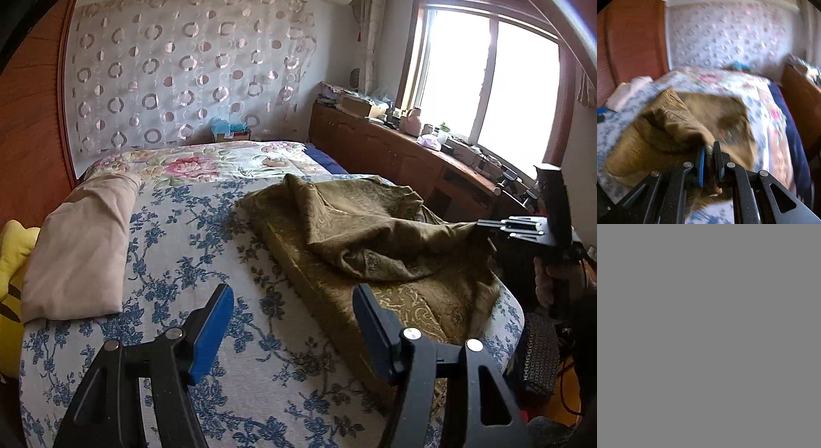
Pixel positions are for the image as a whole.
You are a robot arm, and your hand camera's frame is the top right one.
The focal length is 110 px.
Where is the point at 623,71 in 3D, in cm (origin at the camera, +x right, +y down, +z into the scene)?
(-78.6, -38.8, 69.6)

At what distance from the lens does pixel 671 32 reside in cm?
165.7

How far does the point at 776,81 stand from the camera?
1.834 meters

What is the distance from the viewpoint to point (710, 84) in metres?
1.146

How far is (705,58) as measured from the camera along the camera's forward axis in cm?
194.7

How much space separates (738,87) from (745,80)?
0.240 metres

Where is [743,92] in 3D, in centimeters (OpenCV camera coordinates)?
(35.2, -20.2, 103.7)

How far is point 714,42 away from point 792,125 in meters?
1.835

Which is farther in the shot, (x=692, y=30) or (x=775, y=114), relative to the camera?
(x=692, y=30)

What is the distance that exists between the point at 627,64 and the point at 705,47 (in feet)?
4.949

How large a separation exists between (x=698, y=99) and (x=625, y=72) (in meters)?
0.907

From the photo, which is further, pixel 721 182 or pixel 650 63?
pixel 650 63

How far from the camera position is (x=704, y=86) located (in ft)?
3.645

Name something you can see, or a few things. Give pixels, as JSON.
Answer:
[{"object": "cloth", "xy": [679, 131]}]

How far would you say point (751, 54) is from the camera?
1.680 m

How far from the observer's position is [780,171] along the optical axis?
433mm

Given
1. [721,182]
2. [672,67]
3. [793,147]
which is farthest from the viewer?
[672,67]

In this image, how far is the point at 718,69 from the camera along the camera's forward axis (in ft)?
6.656
